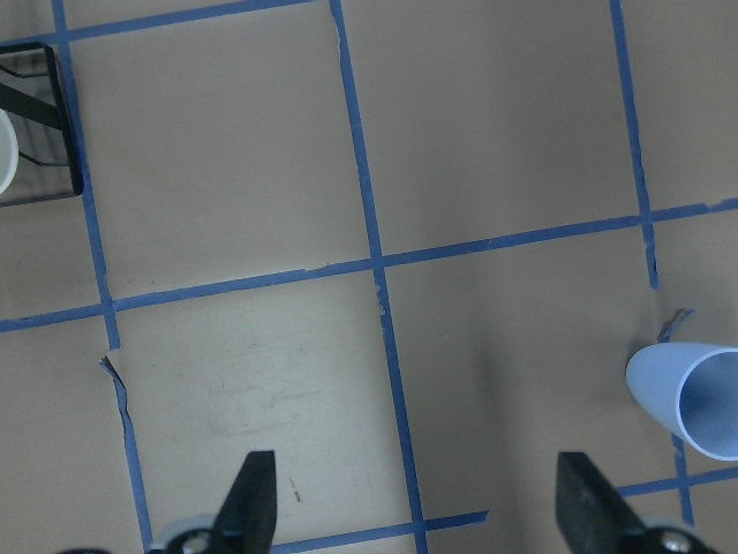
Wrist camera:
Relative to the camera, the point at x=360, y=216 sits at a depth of 47.4 cm.
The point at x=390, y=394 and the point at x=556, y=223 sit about 21.3 cm from each other.
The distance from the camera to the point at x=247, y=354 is 47.6 cm.
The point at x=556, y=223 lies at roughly 47.5 cm from the camera.
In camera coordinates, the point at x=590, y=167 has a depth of 47.4 cm.
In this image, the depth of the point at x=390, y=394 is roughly 47.8 cm.
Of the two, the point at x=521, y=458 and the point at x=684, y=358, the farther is the point at x=521, y=458.
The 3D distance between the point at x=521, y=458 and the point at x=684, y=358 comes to 16.5 cm.
